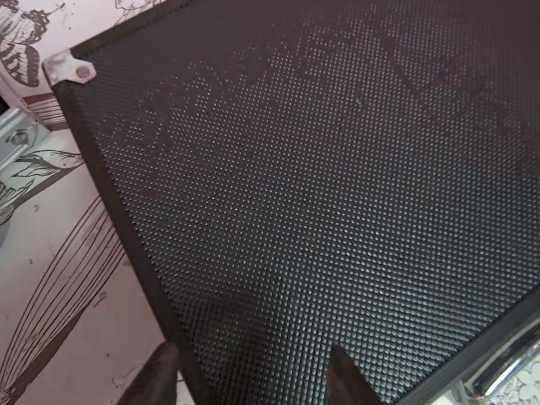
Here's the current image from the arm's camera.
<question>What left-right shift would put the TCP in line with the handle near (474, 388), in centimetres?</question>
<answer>12.0 cm to the right</answer>
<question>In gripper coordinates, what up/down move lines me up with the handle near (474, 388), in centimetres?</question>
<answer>8.5 cm down</answer>
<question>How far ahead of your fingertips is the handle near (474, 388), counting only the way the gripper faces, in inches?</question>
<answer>1.8 in</answer>
